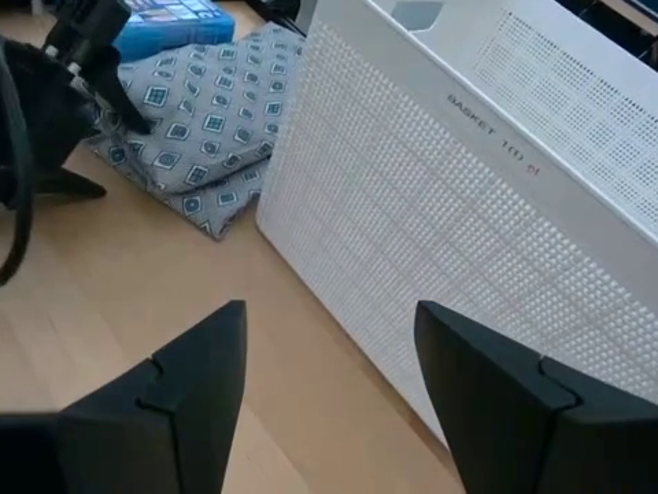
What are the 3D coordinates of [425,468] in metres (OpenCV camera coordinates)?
(0.070, 0.161, 0.328)

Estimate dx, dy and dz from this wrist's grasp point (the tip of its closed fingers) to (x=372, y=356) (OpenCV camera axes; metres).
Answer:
(0.030, 0.066, 0.239)

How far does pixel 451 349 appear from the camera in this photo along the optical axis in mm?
90

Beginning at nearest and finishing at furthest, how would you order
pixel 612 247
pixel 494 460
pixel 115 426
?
pixel 115 426
pixel 494 460
pixel 612 247

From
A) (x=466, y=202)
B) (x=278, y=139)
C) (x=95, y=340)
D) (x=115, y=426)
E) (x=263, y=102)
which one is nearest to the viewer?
(x=115, y=426)

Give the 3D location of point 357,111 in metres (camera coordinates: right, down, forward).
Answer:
(0.016, -0.079, 0.262)

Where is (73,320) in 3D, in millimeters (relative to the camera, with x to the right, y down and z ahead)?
(-171, 49, 284)

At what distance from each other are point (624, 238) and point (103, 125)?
0.355 meters

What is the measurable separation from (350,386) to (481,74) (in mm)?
353

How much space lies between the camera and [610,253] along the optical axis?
206 millimetres

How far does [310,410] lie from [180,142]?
0.758 ft

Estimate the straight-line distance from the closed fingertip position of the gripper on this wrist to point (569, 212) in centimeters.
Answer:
15.0

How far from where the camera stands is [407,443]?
33.5 cm

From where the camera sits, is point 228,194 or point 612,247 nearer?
point 612,247

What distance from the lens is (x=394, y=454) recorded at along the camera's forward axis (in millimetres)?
325

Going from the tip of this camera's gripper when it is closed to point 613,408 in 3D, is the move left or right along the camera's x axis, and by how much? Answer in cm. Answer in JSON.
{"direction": "right", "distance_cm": 3.5}

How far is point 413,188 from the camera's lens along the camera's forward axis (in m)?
0.259

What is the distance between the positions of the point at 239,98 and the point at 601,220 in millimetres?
324

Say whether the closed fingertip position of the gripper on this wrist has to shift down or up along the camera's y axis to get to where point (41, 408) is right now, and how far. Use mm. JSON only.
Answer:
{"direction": "down", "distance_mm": 76}

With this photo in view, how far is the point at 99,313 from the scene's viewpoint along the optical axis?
0.294m

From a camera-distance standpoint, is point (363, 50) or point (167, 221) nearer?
point (363, 50)

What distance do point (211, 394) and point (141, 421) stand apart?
0.023 m

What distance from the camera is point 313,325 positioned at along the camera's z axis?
1.191 feet

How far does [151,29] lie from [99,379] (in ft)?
1.158

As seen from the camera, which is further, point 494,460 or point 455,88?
point 455,88

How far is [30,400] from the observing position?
247mm

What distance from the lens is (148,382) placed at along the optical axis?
0.208 feet
